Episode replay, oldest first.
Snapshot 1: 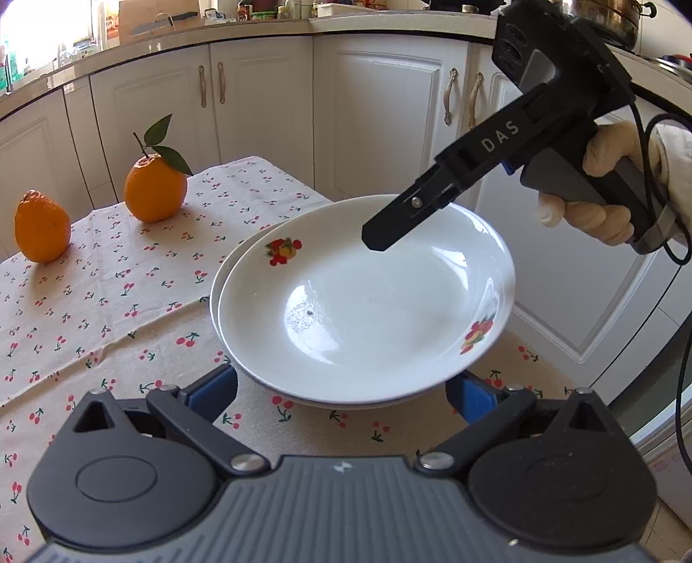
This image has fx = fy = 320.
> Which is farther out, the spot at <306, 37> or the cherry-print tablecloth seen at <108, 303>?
spot at <306, 37>
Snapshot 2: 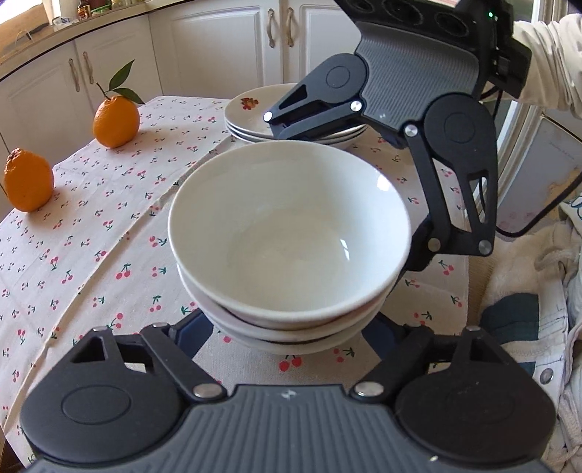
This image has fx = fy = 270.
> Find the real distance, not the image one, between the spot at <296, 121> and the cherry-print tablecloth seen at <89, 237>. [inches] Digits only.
9.0
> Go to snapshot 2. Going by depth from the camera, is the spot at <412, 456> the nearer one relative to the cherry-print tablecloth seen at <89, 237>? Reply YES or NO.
YES
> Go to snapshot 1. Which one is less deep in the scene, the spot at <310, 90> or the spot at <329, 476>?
spot at <329, 476>
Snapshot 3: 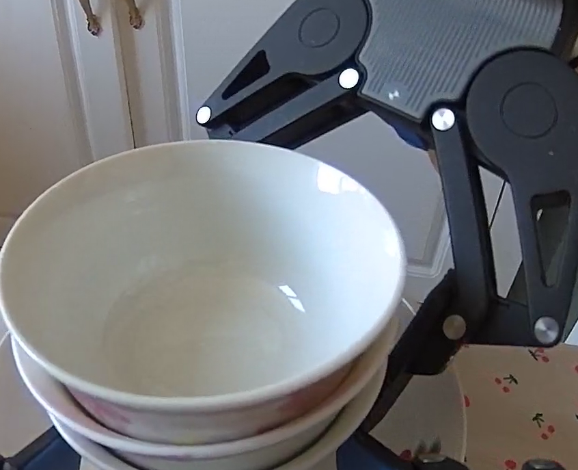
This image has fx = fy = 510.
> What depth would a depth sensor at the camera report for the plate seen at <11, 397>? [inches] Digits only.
6.6
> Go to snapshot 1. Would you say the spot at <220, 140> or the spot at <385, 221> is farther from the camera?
spot at <220, 140>
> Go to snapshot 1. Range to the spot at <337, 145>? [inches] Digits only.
41.8
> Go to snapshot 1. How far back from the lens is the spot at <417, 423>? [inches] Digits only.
6.8
